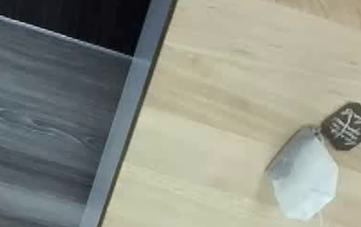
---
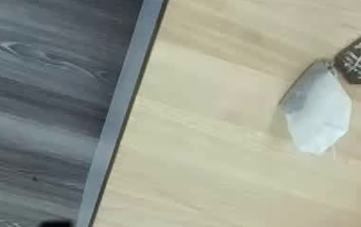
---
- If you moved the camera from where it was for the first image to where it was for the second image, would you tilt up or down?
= down
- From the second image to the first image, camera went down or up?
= up
